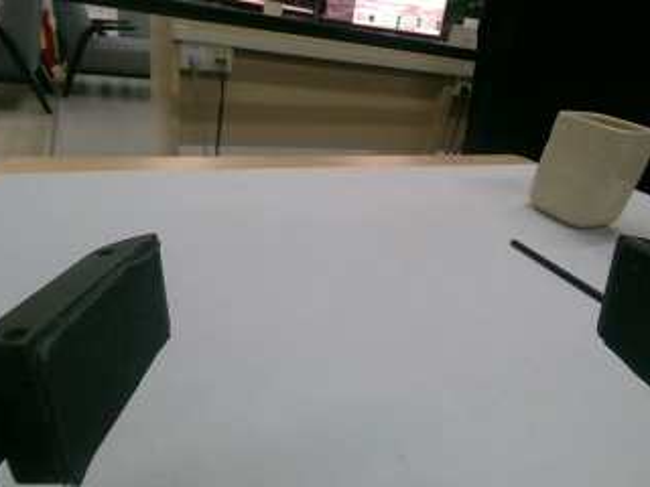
Could you estimate how far the spot at <352, 435> is from the camera? (Unit: mm) Digits only. 196
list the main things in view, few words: gripper fingers, beige cup, thin dark stick, white tabletop, chairs, desk with screen, wall sockets
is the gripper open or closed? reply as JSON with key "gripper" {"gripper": "open"}
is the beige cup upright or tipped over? upright
I need to know which is nearer the camera, the point at <557, 270> or the cup at <592, 169>. point at <557, 270>
